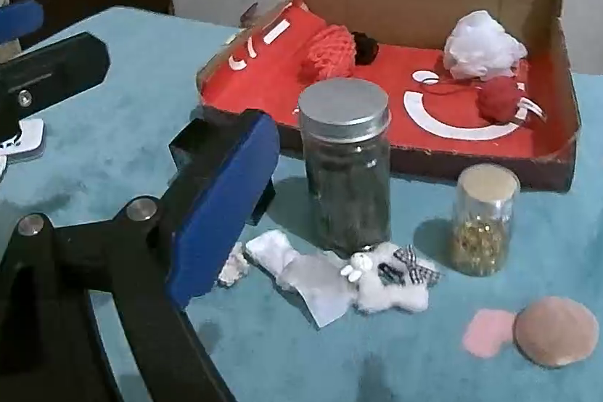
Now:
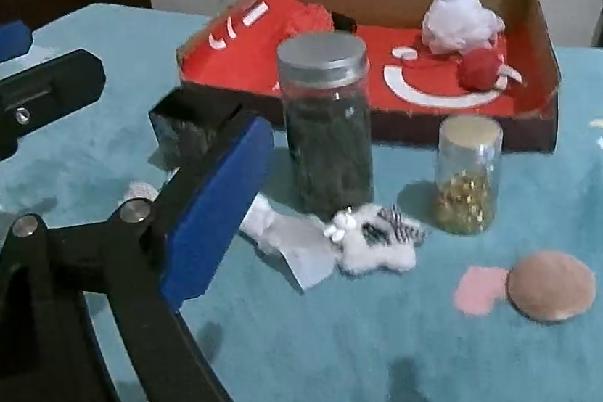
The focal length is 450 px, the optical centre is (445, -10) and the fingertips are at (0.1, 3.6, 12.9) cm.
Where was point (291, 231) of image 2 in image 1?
[309, 270]
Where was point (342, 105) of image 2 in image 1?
[363, 157]
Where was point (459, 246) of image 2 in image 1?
[471, 288]
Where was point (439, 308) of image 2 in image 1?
[447, 350]
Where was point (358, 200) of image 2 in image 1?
[375, 239]
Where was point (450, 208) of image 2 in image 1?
[465, 251]
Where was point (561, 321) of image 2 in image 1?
[562, 366]
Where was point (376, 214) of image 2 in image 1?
[392, 254]
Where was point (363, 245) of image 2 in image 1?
[378, 285]
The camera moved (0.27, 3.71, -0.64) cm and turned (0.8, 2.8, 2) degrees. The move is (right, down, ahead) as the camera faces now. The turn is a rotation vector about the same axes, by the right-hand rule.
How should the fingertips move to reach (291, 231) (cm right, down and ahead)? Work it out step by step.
In image 1: (309, 270)
Lens distortion: too large to triangulate
Estimated depth ~ 23.7 cm
Right of the camera ~ -9.5 cm
Down from the camera ~ 14.9 cm
From the fingertips = (right, down, depth) - fingertips = (-9.5, 14.9, 23.7) - (0.1, 3.6, 12.9) = (-9.6, 11.3, 10.8) cm
Would closing now pinch that exact spot? no
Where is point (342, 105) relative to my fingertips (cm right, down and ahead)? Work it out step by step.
In image 1: (363, 157)
Lens distortion: too large to triangulate
Estimated depth ~ 25.5 cm
Right of the camera ~ -6.1 cm
Down from the camera ~ 6.8 cm
From the fingertips = (right, down, depth) - fingertips = (-6.1, 6.8, 25.5) - (0.1, 3.6, 12.9) = (-6.2, 3.2, 12.6) cm
Would closing now pinch that exact spot? no
